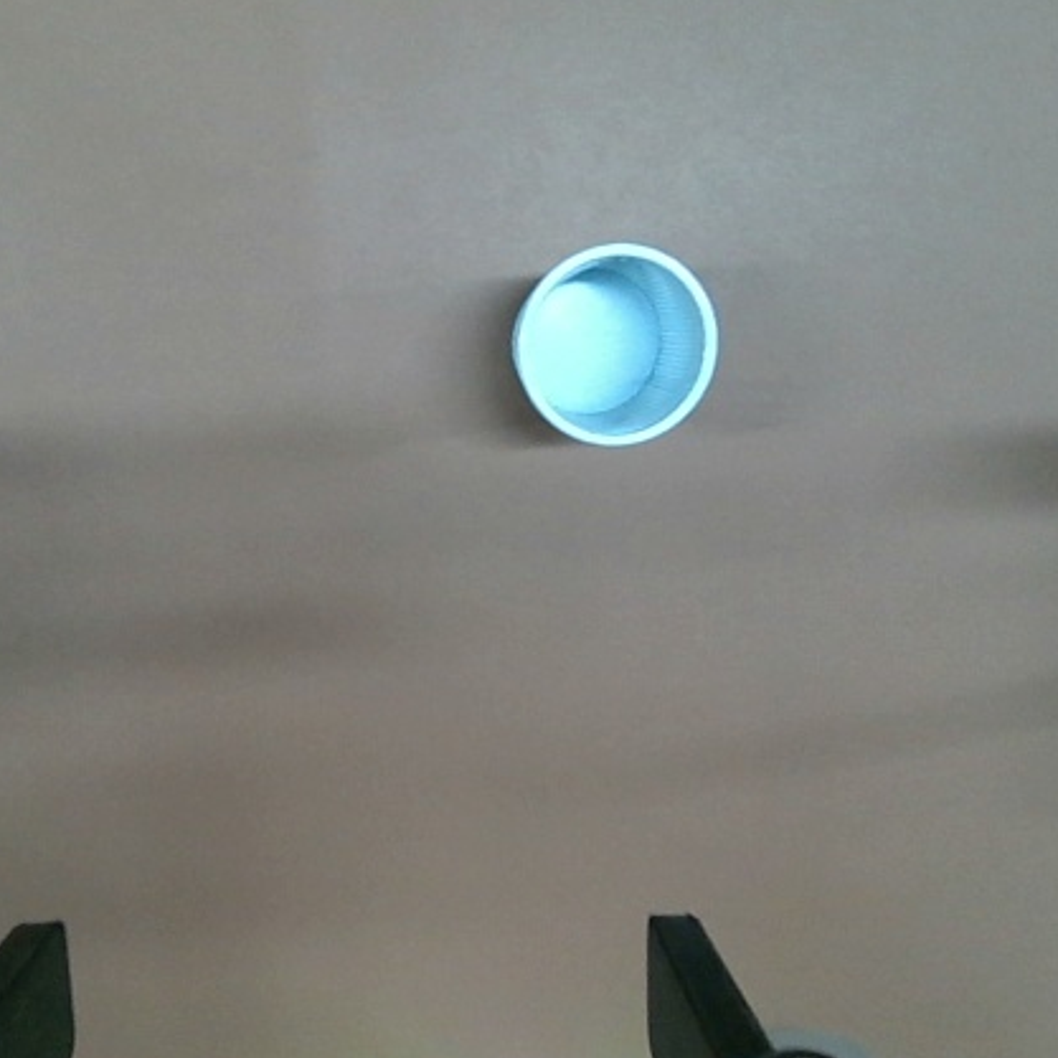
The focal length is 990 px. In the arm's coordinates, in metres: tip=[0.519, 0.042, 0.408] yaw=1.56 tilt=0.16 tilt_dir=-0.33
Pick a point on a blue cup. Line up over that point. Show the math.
Blue cup: at (617, 326)
Going straight down, the gripper lands at: (434, 490)
Error right in the image ≈ 0.099 m
Error up in the image ≈ 0.091 m
Image right, in the arm's axes = (cos(yaw), sin(yaw)) = (cos(1.56), sin(1.56)) = (0.011, 1.000)
Image up, in the arm's axes = (-sin(yaw), cos(yaw)) = (-1.000, 0.011)
Move = error right × image right + error up × image up = 0.099 × (0.011, 1.000) + 0.091 × (-1.000, 0.011) = (-0.090, 0.100) m
Goal = tip + move = (0.519, 0.042) + (-0.090, 0.100) = (0.429, 0.142) m
Distance to move = √((-0.090)² + 0.100²) = 0.135 m
Lined up already (within 0.02 m)? 0.135 ≥ 0.02, so no
